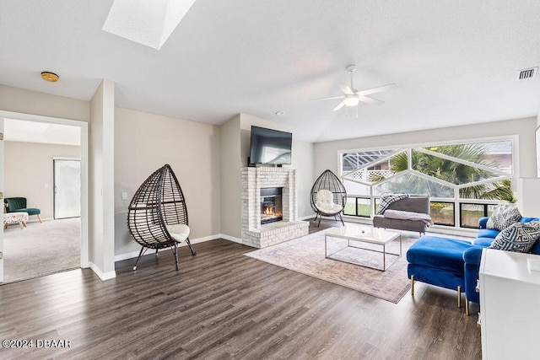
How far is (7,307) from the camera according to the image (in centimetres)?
248

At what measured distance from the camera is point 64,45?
2.53 metres

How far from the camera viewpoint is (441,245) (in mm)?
2750

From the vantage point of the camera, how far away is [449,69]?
3314 mm

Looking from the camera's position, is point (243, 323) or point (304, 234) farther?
point (304, 234)

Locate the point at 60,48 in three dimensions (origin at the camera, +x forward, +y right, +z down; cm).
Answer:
(256, -226, -142)

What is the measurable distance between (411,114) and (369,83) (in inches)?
68.0

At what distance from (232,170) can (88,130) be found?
2495mm

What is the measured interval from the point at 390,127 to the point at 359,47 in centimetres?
332

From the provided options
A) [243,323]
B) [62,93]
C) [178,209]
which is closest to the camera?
[243,323]

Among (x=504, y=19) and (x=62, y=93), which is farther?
(x=62, y=93)

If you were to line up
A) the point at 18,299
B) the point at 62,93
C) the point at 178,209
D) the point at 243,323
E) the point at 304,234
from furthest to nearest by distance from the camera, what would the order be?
the point at 304,234, the point at 178,209, the point at 62,93, the point at 18,299, the point at 243,323

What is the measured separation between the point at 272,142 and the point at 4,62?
3967 mm

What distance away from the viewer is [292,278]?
3.16 m

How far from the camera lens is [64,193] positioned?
810 cm

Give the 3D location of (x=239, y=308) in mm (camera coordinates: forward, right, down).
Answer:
(2438, -316, 1316)

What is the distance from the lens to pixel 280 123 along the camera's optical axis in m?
5.70

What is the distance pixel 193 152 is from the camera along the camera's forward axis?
193 inches

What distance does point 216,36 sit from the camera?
2.73 meters

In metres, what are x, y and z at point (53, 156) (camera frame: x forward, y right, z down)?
(7.79, -7.09, -0.77)

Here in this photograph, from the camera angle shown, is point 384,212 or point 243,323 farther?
point 384,212

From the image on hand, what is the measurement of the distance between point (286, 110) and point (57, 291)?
4561mm

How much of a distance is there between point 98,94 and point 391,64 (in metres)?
4.11
